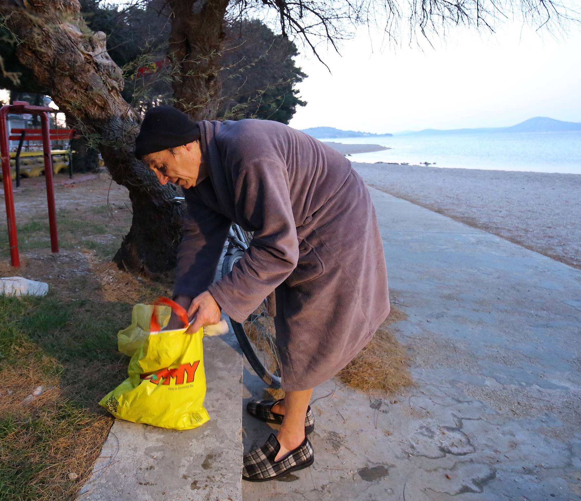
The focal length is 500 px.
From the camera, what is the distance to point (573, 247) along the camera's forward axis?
23.7 ft

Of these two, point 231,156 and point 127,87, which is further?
point 127,87

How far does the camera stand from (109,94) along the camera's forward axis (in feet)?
12.8

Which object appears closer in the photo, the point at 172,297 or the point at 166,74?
the point at 172,297

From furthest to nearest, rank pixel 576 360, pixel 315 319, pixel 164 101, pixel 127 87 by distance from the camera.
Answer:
pixel 127 87 > pixel 164 101 > pixel 576 360 > pixel 315 319

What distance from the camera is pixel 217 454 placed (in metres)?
2.06

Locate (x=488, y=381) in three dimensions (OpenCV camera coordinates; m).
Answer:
(1.31, 0.86, 3.30)

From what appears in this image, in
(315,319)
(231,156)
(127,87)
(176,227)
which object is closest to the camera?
(231,156)

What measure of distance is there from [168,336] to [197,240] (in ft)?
1.66

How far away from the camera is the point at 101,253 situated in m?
5.09

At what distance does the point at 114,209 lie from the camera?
789cm

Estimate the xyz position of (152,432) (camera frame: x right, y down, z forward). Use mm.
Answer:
(-583, 769, 2152)

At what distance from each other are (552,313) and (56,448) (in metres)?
4.04

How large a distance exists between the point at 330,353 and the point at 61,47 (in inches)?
120

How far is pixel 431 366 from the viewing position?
3482mm

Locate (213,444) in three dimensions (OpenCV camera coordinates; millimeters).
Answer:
(-318, 806, 2108)

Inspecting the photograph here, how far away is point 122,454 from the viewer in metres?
2.00

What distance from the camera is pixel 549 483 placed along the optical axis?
7.76ft

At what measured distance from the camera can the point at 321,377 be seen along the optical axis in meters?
2.19

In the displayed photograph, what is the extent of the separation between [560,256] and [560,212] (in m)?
4.81

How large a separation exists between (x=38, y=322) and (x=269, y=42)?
297 inches

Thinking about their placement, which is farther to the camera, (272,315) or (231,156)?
(272,315)

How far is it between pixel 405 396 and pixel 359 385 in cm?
29
